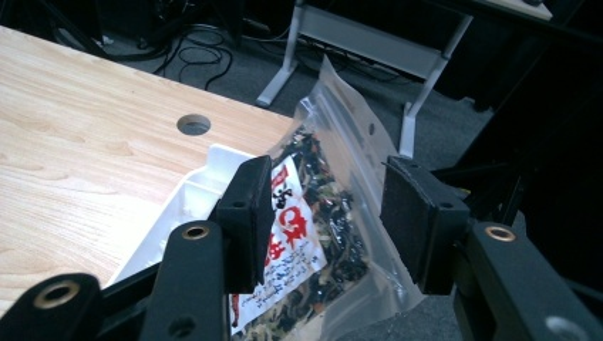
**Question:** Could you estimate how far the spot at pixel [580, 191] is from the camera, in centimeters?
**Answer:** around 100 centimeters

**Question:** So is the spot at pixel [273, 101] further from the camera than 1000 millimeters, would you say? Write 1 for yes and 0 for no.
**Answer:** 1

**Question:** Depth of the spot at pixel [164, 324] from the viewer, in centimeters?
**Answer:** around 5 centimeters

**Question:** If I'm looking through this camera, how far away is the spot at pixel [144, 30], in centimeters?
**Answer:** around 151 centimeters

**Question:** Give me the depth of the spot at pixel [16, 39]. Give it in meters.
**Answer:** around 0.51 meters

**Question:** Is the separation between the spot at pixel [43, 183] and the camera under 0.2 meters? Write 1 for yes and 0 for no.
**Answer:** 0

